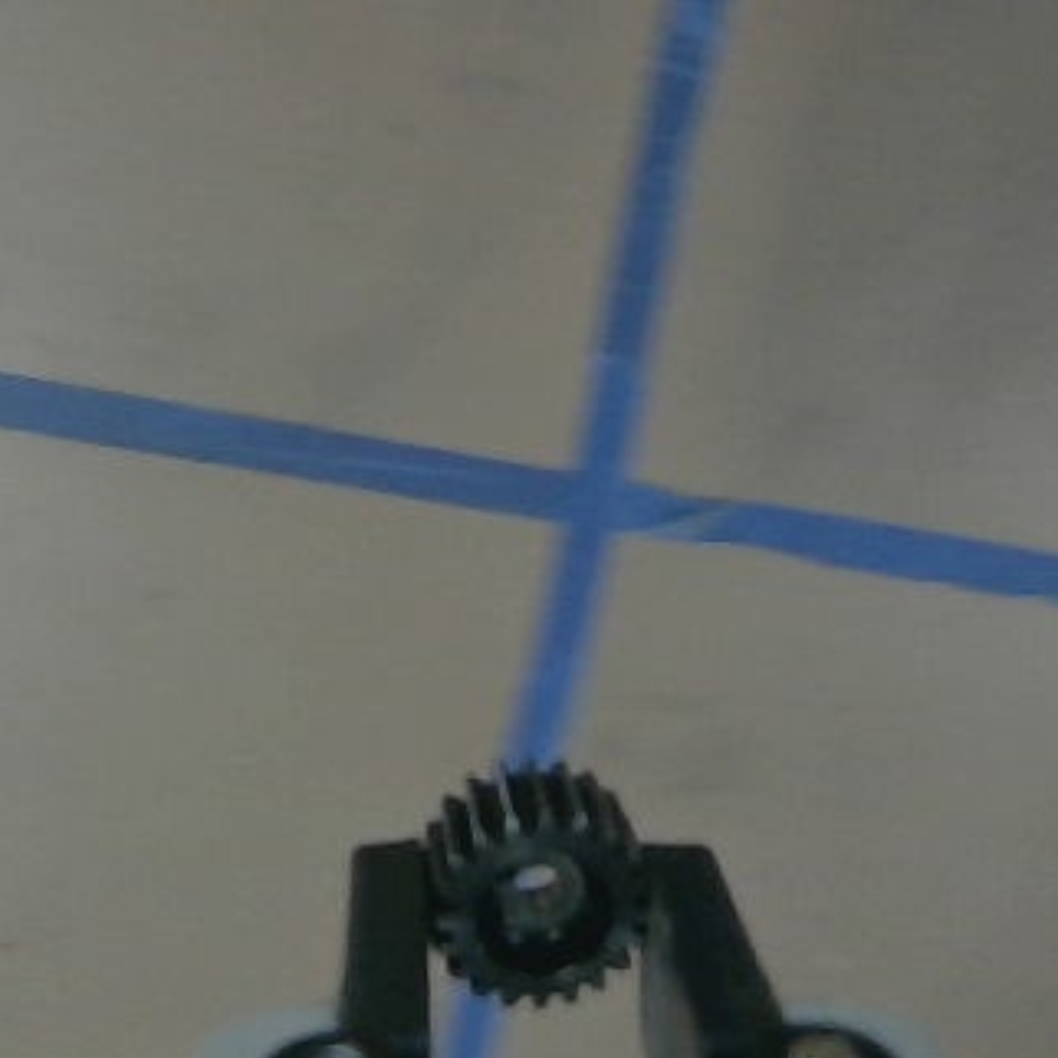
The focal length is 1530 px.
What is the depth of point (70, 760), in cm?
28.3
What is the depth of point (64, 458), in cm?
26.6
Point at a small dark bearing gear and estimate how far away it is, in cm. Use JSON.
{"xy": [533, 852], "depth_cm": 14.4}
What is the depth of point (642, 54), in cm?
25.3
